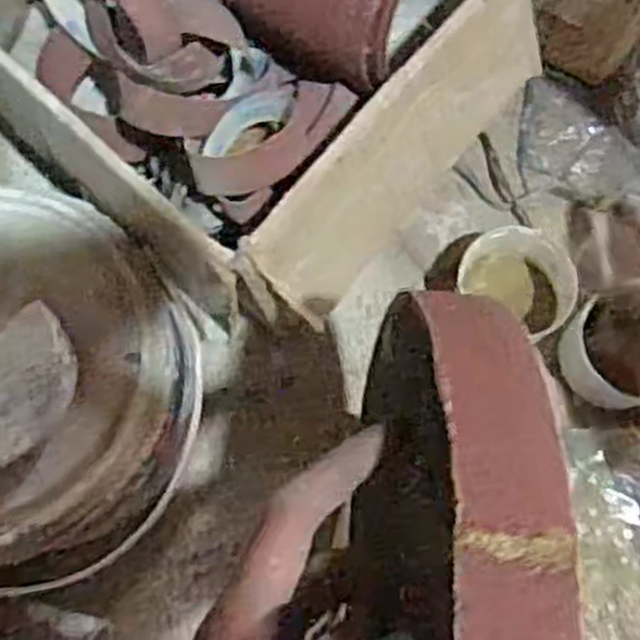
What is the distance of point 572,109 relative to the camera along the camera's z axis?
558 mm

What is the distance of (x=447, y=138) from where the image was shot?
0.462 metres

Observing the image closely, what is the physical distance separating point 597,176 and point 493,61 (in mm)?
146

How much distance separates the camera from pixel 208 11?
1.428 feet

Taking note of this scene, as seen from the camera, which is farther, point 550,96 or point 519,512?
point 550,96

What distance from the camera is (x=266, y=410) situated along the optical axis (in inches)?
21.83

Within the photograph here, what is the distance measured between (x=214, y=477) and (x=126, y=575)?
0.072 meters

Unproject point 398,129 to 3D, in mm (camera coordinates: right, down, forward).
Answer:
(38, -92, 408)

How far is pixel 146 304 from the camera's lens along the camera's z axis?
0.423m

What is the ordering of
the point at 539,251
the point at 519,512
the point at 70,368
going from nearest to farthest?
the point at 519,512, the point at 70,368, the point at 539,251

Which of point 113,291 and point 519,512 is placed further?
point 113,291

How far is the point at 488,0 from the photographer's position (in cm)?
39.5

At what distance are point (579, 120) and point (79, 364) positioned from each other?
353 mm

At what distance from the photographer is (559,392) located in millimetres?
527

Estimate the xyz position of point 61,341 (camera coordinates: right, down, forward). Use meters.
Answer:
(-0.118, 0.009, 0.402)

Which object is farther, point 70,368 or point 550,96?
point 550,96

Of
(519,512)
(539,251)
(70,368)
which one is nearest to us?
(519,512)

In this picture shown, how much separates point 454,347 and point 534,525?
58 millimetres

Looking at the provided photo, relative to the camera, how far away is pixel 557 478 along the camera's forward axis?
0.238m

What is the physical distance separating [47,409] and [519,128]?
1.146ft

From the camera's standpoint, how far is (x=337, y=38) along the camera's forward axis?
16.05 inches

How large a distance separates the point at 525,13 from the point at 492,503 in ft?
0.951

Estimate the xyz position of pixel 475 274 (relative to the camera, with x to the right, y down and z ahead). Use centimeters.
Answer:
(10.0, -3.0, 55.7)
